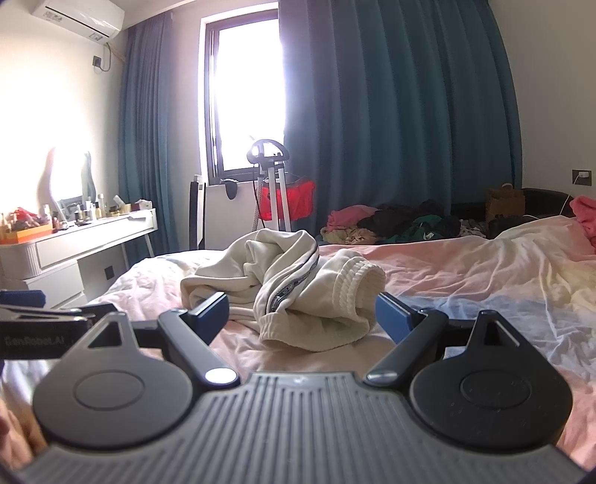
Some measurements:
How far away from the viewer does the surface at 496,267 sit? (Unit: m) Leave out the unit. 0.558
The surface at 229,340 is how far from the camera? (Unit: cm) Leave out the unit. 40.8
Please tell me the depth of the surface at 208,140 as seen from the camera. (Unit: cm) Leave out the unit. 205.6
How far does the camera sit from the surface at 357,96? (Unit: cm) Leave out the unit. 162.6
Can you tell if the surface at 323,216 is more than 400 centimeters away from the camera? No
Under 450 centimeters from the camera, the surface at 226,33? Yes
